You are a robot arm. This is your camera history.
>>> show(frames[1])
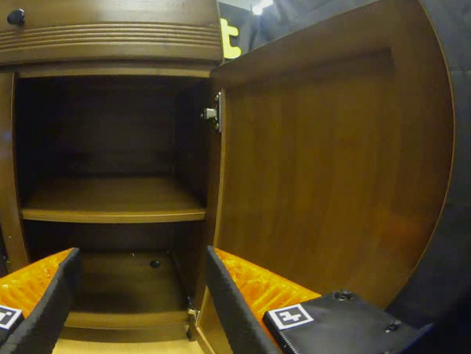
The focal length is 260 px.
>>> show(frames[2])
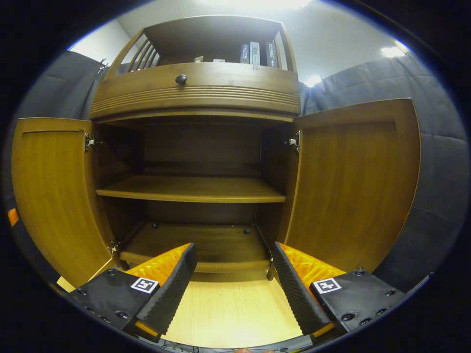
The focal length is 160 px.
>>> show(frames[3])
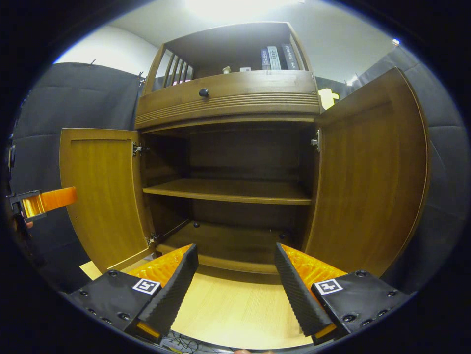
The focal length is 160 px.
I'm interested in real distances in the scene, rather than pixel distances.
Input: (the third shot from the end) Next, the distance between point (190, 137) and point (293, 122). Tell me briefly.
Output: 10.7 inches or so.
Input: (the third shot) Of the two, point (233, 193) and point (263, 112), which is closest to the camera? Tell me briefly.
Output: Point (263, 112), it seems.
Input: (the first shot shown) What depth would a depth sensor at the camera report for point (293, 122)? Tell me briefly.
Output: Around 8.3 inches.
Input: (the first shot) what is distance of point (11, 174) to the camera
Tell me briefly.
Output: Around 8.4 inches.
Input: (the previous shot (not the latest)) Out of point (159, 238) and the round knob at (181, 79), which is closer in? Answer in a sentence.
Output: It looks like the round knob at (181, 79) is nearer.
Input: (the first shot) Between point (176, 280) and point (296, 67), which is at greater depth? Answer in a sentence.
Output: Point (176, 280) sits farther back.
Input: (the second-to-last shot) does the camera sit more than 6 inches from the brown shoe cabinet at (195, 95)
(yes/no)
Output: yes
